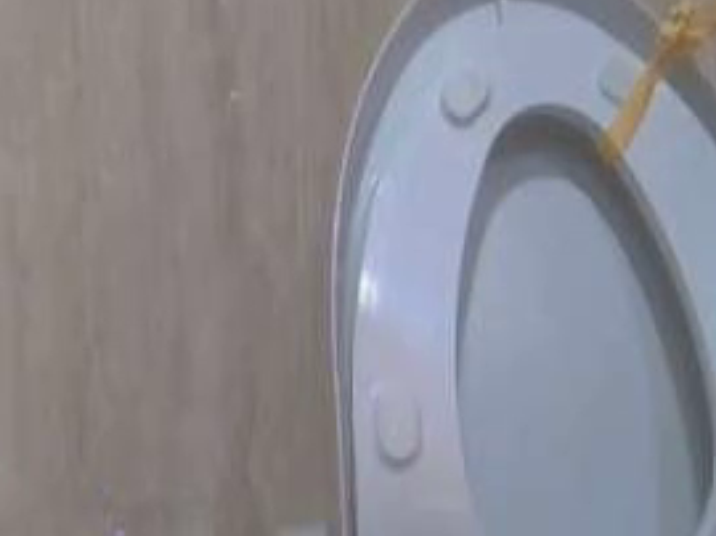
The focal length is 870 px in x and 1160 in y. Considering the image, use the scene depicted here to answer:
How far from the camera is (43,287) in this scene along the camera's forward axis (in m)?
0.899

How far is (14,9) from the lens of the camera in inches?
34.71

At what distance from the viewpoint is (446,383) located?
64.7 cm

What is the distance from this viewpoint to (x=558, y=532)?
0.727m

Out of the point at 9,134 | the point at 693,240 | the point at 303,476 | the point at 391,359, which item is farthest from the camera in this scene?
the point at 303,476

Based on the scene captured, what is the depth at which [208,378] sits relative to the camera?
3.098ft

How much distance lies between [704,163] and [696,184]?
0.014 meters

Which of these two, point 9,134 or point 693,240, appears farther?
point 9,134

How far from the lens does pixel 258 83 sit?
947mm

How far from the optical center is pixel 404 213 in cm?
66.9

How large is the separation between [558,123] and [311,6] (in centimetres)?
34.0

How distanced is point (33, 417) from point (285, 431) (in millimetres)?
280

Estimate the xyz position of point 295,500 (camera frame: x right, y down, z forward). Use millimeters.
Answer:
(-75, 200, 974)

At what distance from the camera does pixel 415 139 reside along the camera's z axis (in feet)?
2.251

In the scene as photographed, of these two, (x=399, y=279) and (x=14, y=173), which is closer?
(x=399, y=279)

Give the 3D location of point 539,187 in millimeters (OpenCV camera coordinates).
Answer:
(148, -49, 742)

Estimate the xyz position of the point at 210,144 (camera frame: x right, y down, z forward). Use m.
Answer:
(-0.165, -0.101, 0.937)

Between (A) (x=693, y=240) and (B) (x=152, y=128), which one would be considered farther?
(B) (x=152, y=128)

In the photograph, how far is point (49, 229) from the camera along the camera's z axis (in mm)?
898

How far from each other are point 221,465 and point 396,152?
0.402m

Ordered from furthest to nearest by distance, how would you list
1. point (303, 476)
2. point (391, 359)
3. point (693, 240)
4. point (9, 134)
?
point (303, 476) → point (9, 134) → point (693, 240) → point (391, 359)

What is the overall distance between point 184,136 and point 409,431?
42.4 centimetres

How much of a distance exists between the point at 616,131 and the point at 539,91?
0.213 feet
